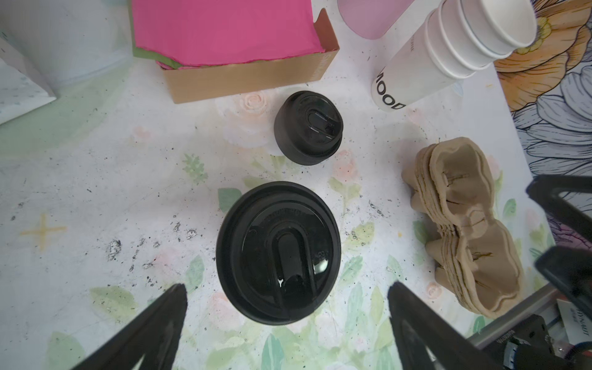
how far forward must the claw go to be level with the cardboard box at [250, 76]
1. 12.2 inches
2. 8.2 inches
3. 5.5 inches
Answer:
2
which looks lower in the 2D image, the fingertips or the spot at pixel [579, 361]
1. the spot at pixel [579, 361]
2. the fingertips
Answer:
1
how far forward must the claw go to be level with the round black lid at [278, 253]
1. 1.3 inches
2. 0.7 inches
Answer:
1
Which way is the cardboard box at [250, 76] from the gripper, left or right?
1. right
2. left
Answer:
2
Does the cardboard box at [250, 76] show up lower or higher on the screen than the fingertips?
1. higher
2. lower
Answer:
1
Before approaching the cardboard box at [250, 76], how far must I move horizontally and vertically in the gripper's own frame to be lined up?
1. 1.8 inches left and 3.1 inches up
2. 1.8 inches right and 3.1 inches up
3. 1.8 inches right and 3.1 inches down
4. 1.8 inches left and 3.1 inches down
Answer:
1
